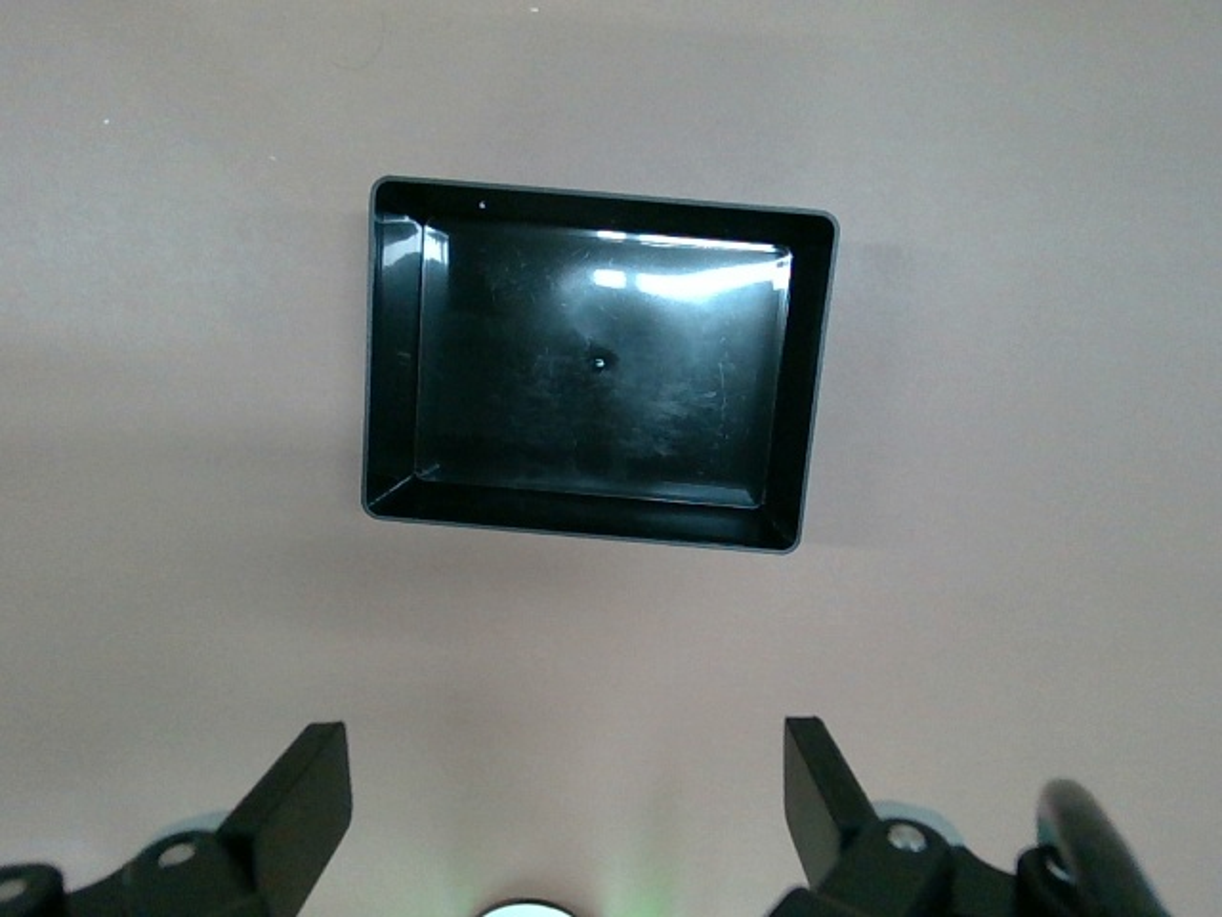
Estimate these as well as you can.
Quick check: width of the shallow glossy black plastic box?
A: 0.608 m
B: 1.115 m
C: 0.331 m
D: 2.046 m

C

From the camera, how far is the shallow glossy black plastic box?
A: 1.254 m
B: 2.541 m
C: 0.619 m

C

